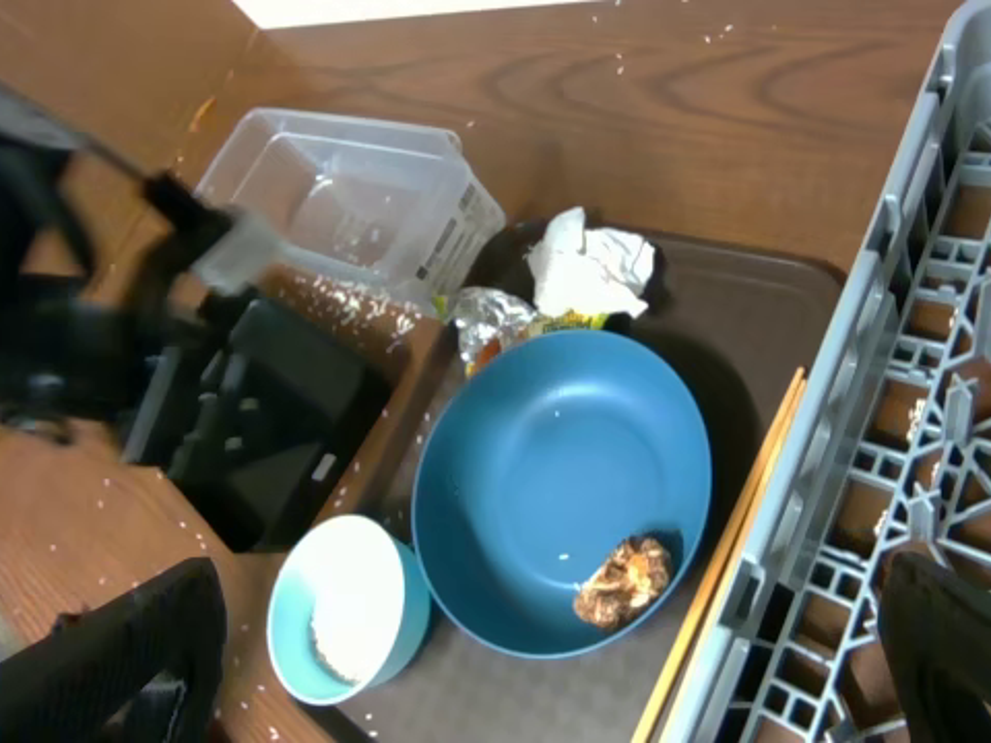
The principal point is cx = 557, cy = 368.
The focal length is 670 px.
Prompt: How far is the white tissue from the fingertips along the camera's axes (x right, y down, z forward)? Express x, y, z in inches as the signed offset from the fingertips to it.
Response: (1.0, -4.3, 15.3)

